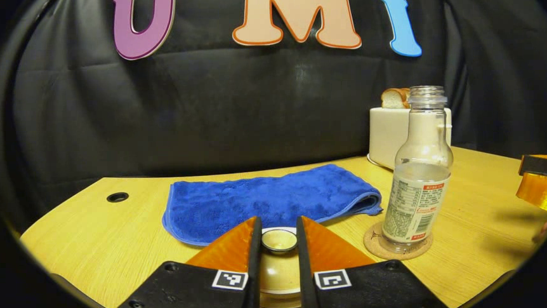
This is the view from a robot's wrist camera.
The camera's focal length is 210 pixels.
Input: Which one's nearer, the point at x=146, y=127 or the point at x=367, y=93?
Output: point at x=146, y=127
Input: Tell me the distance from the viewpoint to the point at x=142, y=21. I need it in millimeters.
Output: 309
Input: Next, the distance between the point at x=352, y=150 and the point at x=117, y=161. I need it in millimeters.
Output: 652
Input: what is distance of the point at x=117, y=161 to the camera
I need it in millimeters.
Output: 432
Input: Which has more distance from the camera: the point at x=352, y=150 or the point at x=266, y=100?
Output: point at x=352, y=150
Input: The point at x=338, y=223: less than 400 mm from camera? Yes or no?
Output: yes
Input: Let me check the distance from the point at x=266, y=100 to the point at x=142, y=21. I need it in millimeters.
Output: 397
